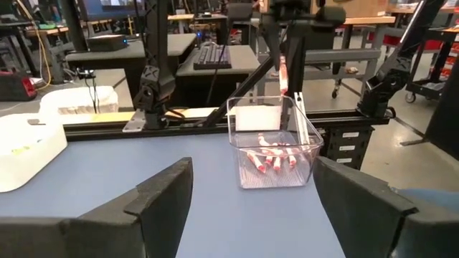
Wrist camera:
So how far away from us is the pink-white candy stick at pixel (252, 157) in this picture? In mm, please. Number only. 380
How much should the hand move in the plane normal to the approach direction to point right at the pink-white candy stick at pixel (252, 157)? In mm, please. 24 right, 114 down
